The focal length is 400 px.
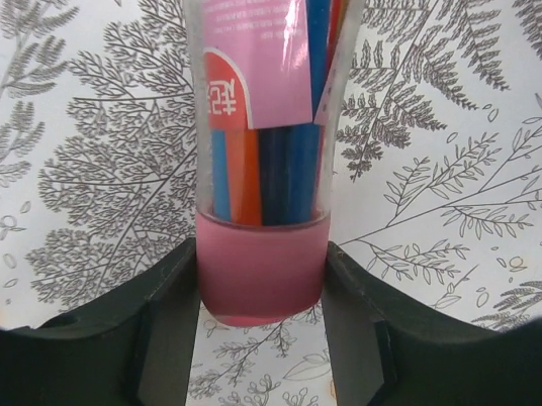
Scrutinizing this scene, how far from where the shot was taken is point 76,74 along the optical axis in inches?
5.48

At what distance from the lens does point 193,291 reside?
0.126 metres

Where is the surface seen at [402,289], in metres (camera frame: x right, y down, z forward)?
(0.062, 0.040, 0.186)

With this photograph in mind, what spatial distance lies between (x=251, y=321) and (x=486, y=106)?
0.387ft

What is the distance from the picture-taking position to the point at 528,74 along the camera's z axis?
146 mm

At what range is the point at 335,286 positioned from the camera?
113mm

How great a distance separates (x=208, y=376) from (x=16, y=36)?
0.568 feet

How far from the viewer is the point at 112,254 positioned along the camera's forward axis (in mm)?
172

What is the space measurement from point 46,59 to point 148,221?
0.233 feet

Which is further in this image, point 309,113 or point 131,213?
point 131,213

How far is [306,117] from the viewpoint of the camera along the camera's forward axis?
104 millimetres

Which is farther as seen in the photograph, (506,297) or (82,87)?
(506,297)

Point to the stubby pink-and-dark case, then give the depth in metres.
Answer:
(262, 106), 0.101 metres

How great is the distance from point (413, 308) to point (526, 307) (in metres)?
0.147

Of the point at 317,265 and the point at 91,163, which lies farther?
the point at 91,163

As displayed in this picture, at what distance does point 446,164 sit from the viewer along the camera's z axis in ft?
0.524

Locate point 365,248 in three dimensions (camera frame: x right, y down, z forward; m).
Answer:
(0.042, 0.020, 0.176)

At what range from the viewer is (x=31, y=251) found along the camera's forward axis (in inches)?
6.68
